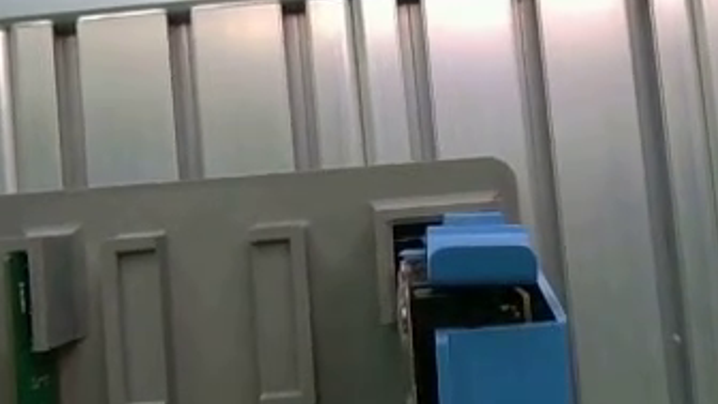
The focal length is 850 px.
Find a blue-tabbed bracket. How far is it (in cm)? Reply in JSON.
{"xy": [505, 387], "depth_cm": 12.6}
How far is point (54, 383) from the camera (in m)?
0.268
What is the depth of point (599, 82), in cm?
29.2
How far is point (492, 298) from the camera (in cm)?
13.2
